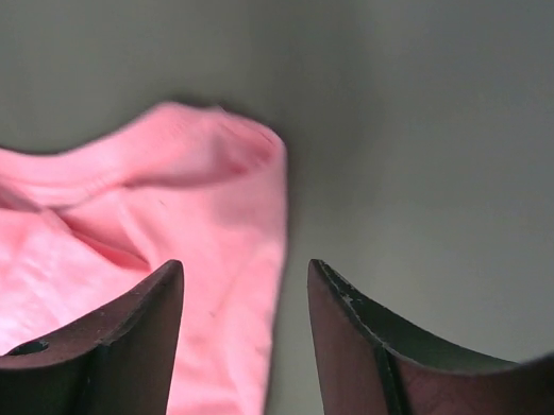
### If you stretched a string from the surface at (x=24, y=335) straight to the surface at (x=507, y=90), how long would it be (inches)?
10.3in.

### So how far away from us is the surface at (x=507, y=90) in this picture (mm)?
150mm.

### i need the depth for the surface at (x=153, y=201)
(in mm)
184mm.

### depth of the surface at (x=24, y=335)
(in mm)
224mm.

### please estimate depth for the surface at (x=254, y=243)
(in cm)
18.2cm.

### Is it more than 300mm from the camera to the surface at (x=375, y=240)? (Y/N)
N.

